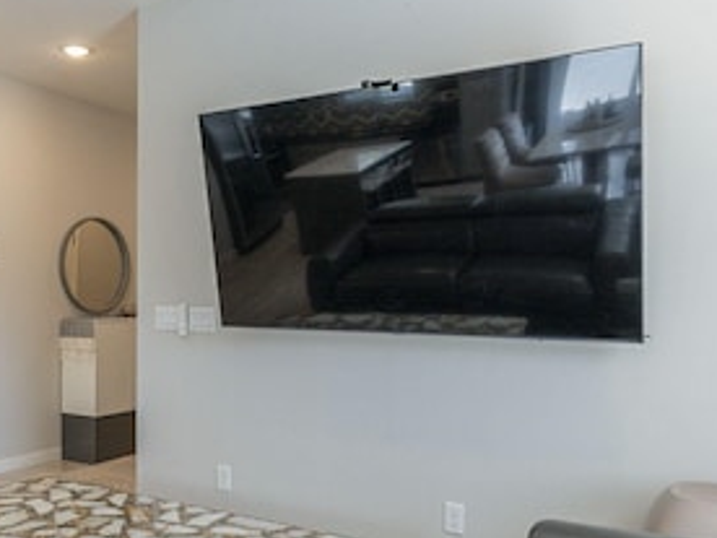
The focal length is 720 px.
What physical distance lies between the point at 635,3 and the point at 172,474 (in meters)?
2.71

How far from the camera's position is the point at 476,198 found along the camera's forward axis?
8.65ft

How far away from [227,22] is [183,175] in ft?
2.41

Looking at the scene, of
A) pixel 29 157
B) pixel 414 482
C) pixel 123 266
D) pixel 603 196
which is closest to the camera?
pixel 603 196

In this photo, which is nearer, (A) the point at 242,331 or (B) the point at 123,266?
(A) the point at 242,331

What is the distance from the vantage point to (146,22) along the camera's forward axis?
358 cm

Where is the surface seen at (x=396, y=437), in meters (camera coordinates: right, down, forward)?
(0.13, 0.69, 2.99)

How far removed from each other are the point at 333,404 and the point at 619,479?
1085 mm

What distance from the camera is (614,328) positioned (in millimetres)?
2526

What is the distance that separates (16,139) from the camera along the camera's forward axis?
180 inches

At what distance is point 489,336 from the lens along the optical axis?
2722mm

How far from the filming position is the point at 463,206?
2662mm

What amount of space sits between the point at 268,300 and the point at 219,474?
0.92 metres

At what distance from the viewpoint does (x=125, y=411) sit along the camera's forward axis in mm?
4975

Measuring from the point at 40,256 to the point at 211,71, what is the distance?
2.18m

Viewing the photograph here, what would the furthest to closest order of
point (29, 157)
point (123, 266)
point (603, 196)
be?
point (123, 266) → point (29, 157) → point (603, 196)

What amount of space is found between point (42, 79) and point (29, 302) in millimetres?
1516

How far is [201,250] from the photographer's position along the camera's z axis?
342 centimetres

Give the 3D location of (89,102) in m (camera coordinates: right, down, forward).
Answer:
(-2.03, -1.25, 5.20)

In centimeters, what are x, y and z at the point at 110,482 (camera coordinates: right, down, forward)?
(-156, 134, 427)

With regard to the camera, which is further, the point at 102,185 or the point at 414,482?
the point at 102,185

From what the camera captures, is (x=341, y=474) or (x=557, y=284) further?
(x=341, y=474)

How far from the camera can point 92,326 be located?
478cm
